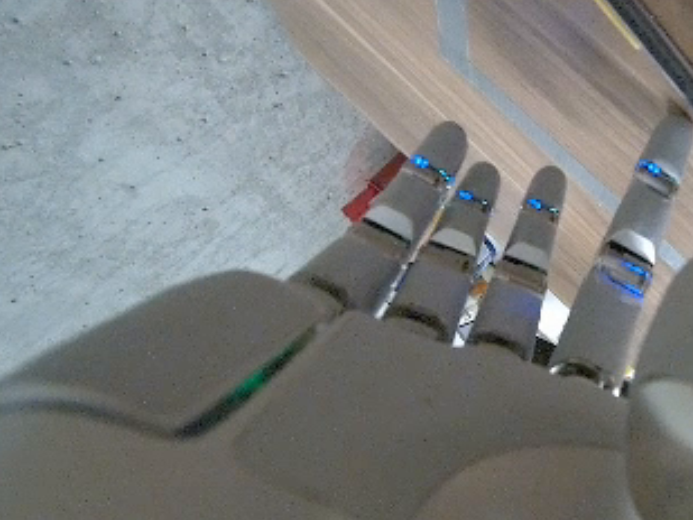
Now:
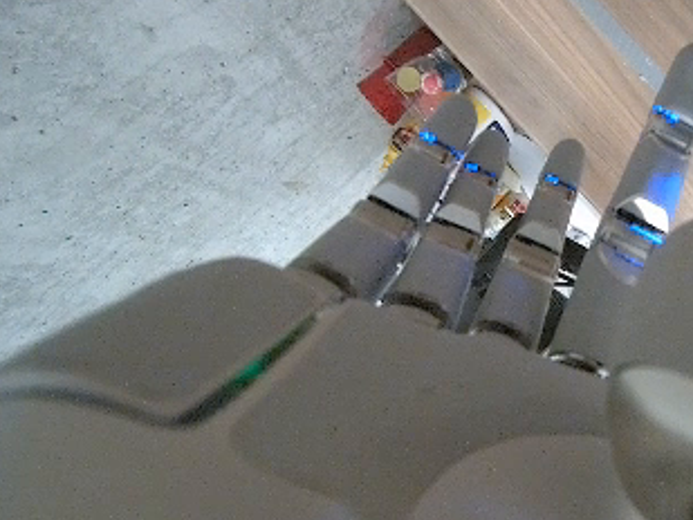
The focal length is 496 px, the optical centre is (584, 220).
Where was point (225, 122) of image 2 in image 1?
[207, 262]
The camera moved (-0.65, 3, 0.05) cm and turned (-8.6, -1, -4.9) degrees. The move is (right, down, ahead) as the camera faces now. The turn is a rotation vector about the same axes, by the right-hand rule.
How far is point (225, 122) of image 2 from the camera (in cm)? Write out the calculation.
Match in image 1: (207, 262)
Lens distortion: small, but non-square pixels can throw off triangulation
Depth by eye ≈ 63.6 cm
